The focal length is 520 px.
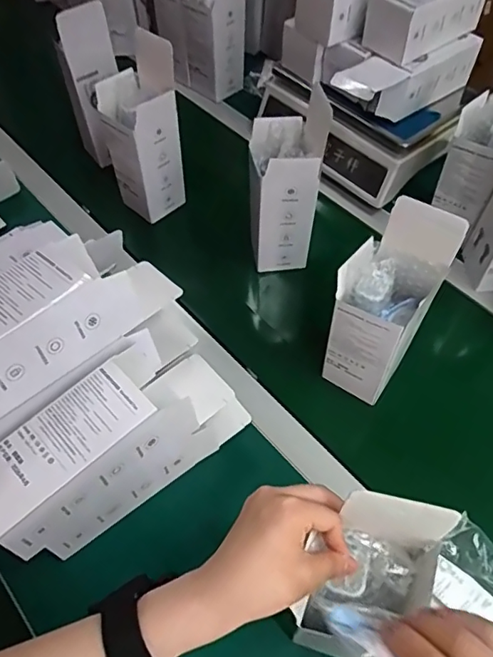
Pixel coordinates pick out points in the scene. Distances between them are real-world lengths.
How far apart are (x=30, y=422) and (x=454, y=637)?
36.0 cm

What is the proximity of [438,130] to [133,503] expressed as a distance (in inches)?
25.29

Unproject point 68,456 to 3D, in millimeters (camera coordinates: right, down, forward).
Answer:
(-151, 109, 439)

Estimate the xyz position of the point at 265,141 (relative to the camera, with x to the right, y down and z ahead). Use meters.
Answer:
(0.023, -0.231, 0.639)

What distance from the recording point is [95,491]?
46.8 cm

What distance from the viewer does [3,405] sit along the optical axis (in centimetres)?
44.1

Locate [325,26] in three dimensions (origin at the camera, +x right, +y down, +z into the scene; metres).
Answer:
(0.107, -0.407, 0.698)

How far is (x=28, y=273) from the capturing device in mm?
461

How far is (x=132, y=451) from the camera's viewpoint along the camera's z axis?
18.51 inches

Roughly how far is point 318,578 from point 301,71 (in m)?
0.721

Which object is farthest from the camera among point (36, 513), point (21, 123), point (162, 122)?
point (21, 123)

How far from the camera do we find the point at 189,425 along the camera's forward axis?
51.0 centimetres

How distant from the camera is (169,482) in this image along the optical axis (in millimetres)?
565

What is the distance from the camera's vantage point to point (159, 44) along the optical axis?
24.36 inches

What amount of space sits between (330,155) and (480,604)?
616 millimetres

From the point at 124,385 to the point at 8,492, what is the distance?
126 millimetres

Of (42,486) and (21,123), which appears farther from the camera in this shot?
(21,123)

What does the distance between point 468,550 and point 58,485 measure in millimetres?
394

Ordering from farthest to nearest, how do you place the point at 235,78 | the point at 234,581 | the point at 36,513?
1. the point at 235,78
2. the point at 36,513
3. the point at 234,581

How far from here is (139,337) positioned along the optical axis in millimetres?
511

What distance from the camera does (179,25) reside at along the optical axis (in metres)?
0.896

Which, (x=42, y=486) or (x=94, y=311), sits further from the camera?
(x=94, y=311)

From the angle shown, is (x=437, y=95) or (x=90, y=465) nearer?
(x=90, y=465)
